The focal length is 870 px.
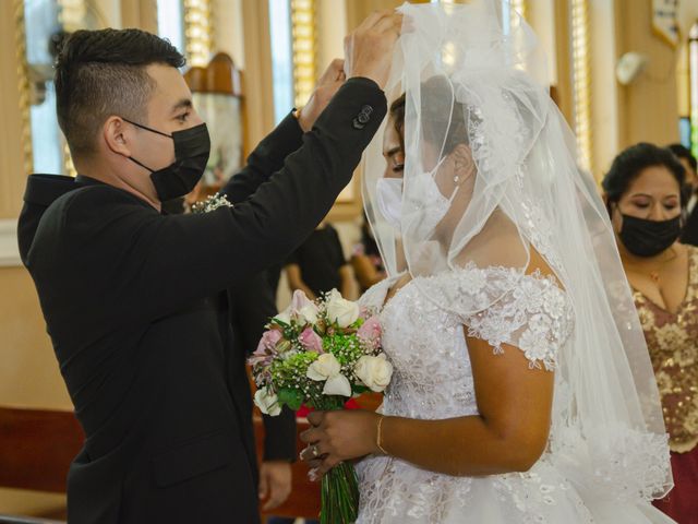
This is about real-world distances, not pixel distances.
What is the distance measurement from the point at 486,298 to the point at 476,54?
2.09 ft

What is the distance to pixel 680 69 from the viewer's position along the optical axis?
584 inches

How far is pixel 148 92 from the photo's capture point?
6.55ft

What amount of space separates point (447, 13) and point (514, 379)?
95 cm

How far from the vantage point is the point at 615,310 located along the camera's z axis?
248 cm

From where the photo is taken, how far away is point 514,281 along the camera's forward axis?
80.7 inches

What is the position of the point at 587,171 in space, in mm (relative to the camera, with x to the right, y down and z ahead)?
(701, -265, 2570)

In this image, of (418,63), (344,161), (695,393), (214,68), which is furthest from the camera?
(214,68)

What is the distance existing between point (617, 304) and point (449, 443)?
722 millimetres

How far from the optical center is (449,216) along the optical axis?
2.20 metres

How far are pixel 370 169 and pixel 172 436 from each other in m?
1.04

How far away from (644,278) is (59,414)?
9.19ft

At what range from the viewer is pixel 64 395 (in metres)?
5.30

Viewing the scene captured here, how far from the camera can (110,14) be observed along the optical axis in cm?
622

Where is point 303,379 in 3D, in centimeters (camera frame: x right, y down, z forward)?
(-11, 29, 220)

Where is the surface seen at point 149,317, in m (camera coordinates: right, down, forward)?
(-0.42, 0.12, 1.84)

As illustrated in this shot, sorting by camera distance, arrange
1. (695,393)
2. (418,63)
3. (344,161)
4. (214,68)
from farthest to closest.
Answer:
(214,68) → (695,393) → (418,63) → (344,161)

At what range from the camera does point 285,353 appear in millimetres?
2232

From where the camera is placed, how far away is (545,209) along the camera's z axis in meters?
2.25

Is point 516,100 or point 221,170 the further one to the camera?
point 221,170

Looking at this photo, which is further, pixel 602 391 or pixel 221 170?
pixel 221 170

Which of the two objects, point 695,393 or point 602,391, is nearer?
point 602,391

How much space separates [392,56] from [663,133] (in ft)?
44.6
